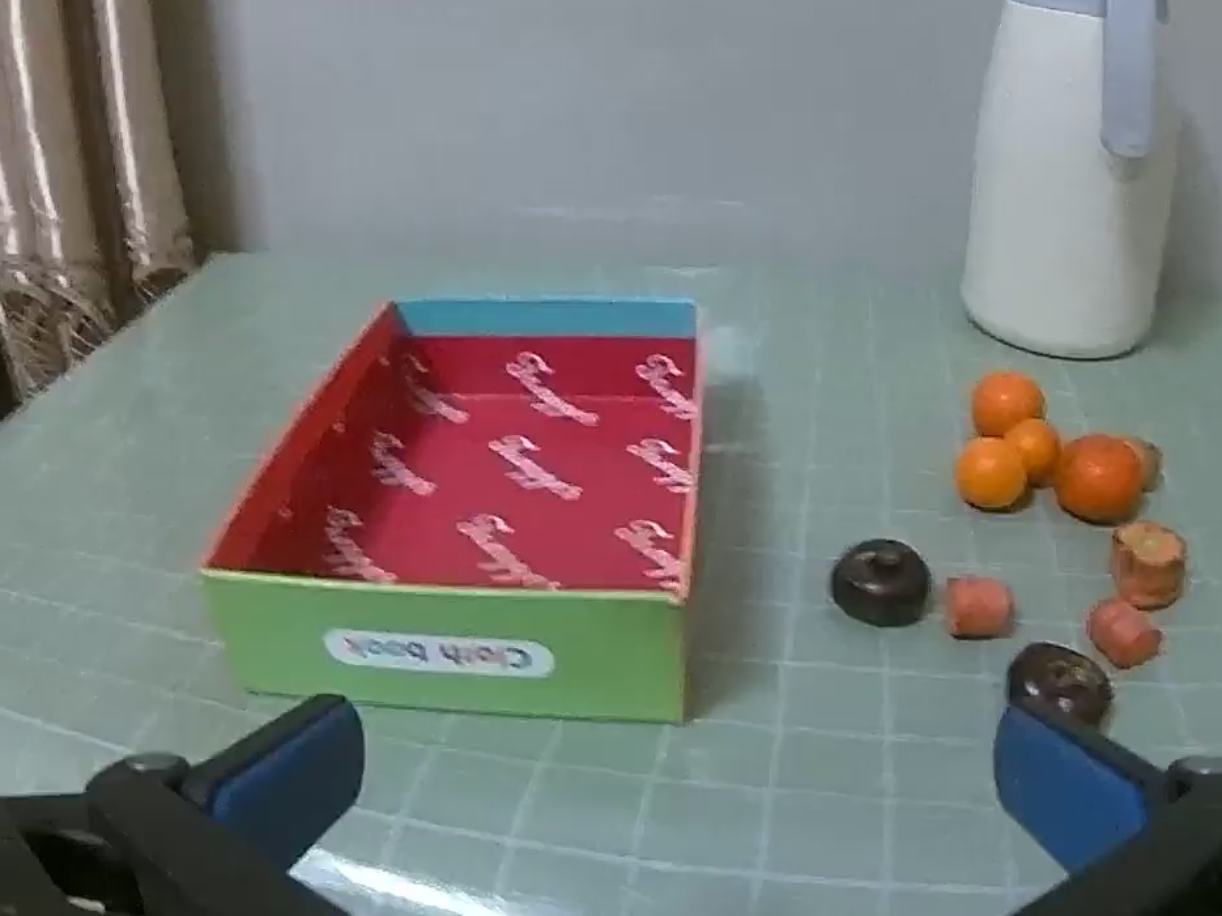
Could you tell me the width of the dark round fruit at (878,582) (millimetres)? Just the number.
35
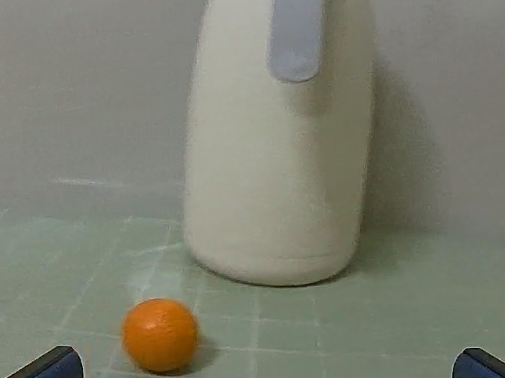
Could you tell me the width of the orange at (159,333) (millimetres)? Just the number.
36
